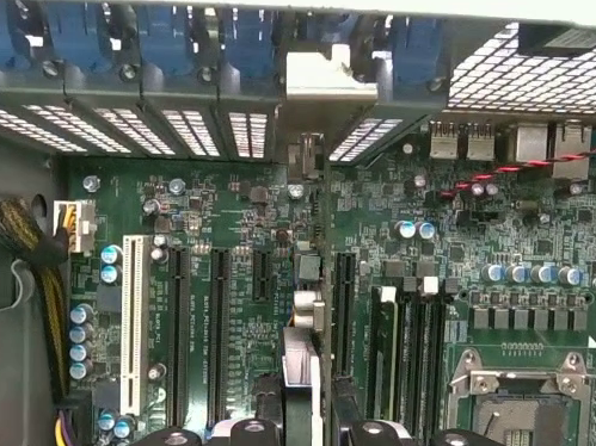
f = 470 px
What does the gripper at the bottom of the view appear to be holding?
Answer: An expansion card, seen edge-on
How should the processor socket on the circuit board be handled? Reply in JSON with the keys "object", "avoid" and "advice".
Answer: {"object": "processor socket", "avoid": "touching the contacts", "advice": "Keep tools clear of it and do not press on it"}
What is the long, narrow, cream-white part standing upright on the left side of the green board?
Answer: It is an expansion slot on the motherboard.
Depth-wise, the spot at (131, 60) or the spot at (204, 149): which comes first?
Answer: the spot at (131, 60)
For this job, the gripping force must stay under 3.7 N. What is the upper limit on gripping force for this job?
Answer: The gripping force must stay under 3.7 N.
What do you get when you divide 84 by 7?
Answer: Dividing 84 by 7 gives 12.
